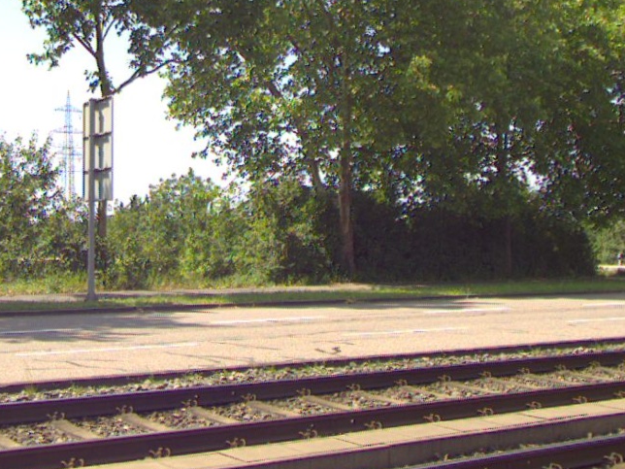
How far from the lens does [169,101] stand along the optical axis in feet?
132

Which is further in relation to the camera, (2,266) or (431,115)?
(431,115)

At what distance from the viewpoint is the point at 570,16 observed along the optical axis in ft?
136

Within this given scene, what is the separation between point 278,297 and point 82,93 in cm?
681

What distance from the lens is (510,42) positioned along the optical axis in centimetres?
3862

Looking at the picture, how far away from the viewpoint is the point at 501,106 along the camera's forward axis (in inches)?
1541

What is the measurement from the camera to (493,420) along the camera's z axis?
7.54m

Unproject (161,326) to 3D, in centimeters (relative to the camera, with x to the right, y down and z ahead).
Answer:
(-246, 145, 1559)

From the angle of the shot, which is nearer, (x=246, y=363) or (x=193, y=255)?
(x=246, y=363)

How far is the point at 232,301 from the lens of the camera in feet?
73.9

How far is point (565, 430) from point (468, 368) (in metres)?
3.14

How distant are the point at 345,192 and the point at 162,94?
28.8ft

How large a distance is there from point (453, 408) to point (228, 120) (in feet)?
107

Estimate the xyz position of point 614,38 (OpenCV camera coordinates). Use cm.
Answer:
(1139, -736, 4086)

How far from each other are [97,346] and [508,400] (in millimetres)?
5543

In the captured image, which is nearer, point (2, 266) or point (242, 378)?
point (242, 378)

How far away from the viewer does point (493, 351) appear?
41.7 feet

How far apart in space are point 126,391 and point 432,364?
12.8 ft

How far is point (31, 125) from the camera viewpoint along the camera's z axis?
29793 millimetres

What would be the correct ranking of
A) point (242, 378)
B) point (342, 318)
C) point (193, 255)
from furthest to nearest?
point (193, 255), point (342, 318), point (242, 378)

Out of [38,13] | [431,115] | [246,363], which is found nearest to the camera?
[246,363]

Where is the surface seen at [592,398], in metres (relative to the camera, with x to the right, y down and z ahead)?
(2.24, 1.30, 8.71)

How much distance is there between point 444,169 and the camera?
3845 centimetres
